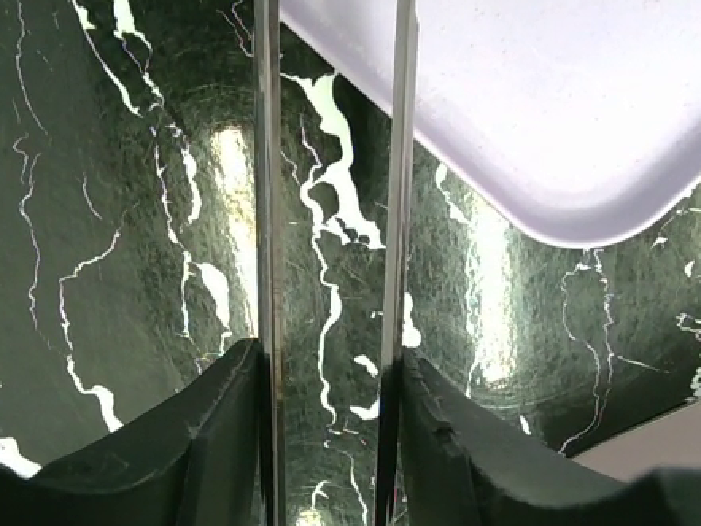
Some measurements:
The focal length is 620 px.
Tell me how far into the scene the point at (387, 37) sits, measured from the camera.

196 mm

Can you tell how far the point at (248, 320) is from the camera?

236 mm

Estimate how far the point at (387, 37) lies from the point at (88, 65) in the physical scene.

99 mm

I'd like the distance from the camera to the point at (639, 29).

193 mm

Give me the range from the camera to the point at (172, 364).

244 mm

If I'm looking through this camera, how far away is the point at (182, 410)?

97 mm

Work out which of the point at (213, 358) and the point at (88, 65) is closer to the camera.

the point at (88, 65)

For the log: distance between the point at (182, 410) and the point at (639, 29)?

178 mm

